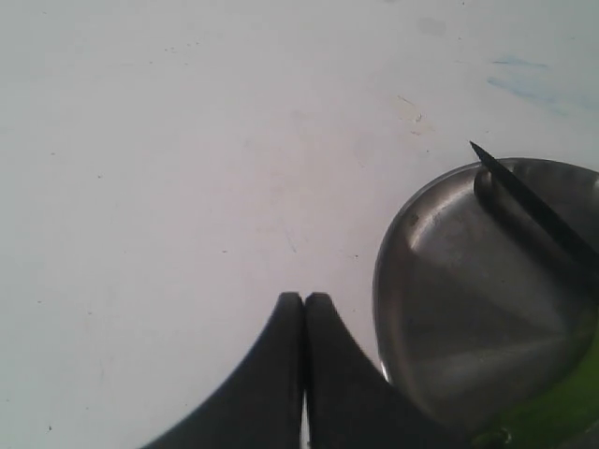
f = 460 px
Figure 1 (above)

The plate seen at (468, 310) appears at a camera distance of thirty centimetres.
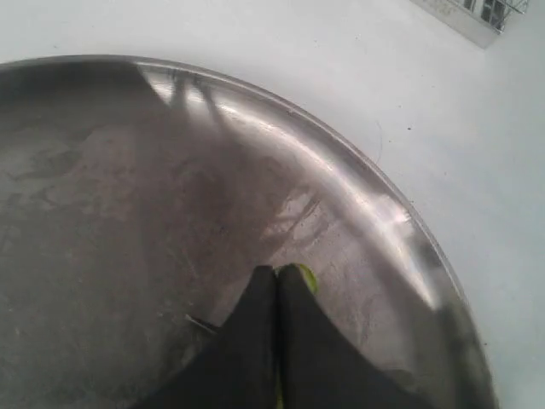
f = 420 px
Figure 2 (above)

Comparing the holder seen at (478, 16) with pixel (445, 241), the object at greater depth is the holder seen at (478, 16).
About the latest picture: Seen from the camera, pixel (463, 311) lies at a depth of nineteen centimetres.
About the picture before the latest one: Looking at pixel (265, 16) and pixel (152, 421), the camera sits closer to pixel (152, 421).
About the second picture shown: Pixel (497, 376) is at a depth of eighteen centimetres.
